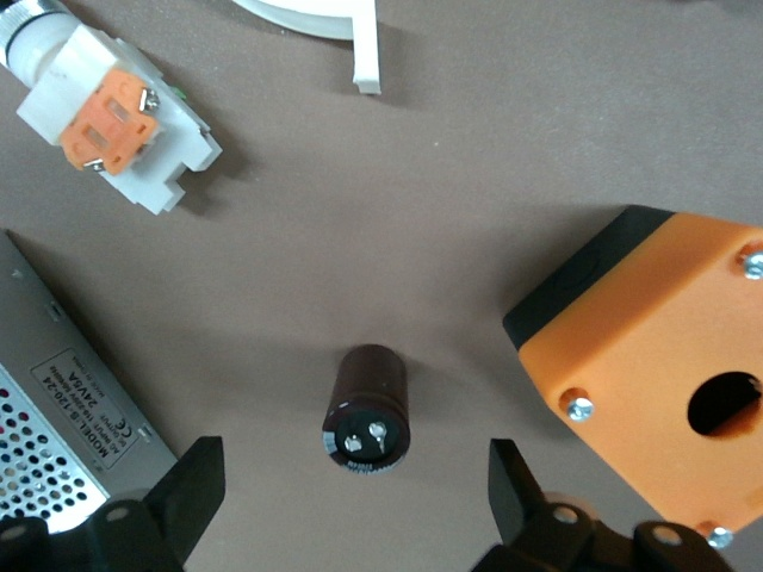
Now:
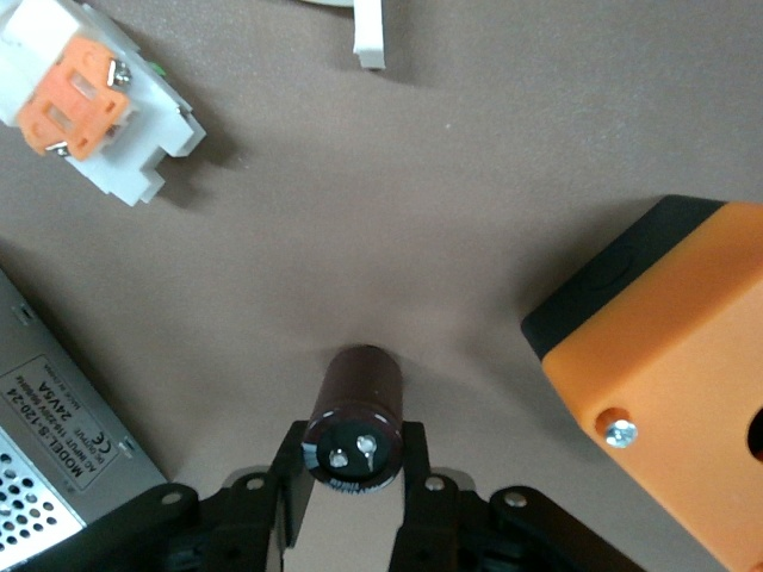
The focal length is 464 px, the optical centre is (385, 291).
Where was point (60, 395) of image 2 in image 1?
[87, 384]
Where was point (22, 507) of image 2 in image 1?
[55, 483]
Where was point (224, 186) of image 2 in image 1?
[237, 196]
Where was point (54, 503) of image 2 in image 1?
[84, 479]
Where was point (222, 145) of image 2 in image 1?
[235, 160]
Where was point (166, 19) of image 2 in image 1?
[187, 49]
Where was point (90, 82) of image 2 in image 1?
[124, 108]
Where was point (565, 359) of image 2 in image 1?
[537, 349]
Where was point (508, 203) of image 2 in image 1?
[490, 211]
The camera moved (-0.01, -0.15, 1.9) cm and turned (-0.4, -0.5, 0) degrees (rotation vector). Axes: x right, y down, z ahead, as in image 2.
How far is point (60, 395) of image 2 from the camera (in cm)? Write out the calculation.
In image 1: (87, 384)
Lens distortion: small
Corrected for the turn = (87, 384) rotated by (0.4, 0.5, 0) degrees = (93, 380)
Disparity in x = 93 - 60 = 33 px
Pixels from centre = 93 - 385 = -292 px
Depth = (focal length · move right - pixels from centre · move ahead) / disparity = (464 · (-0.01) - (-292) · 1.9) / 33 = (-4.64 - (-554.8)) / 33 = 550.16 / 33 = 16.7 cm
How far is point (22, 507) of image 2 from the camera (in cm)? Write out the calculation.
In image 1: (55, 483)
Lens distortion: small
Corrected for the turn = (55, 483) rotated by (0.4, 0.5, 0) degrees = (62, 478)
Disparity in x = 62 - 22 = 40 px
Pixels from centre = 62 - 385 = -323 px
Depth = (focal length · move right - pixels from centre · move ahead) / disparity = (464 · (-0.01) - (-323) · 1.9) / 40 = (-4.64 - (-613.7)) / 40 = 609.06 / 40 = 15.2 cm
